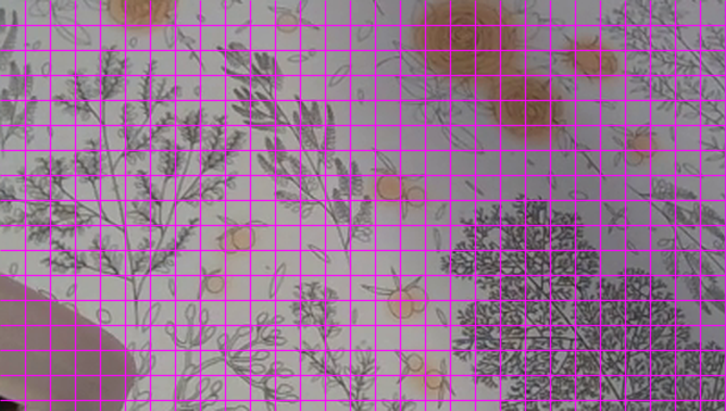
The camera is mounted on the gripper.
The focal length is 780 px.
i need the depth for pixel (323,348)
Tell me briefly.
Pixel (323,348) appears at a camera distance of 28.9 centimeters.

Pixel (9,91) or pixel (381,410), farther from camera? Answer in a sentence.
In terms of distance to the camera, between pixel (9,91) and pixel (381,410) the larger belongs to pixel (9,91).

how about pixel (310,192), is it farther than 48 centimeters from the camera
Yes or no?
No

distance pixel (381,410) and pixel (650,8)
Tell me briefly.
The distance from pixel (381,410) to pixel (650,8) is 21.3 centimeters.

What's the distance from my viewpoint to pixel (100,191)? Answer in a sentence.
As far as I can tell, pixel (100,191) is 31.3 centimeters from the camera.

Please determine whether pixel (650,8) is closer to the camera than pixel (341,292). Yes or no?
No

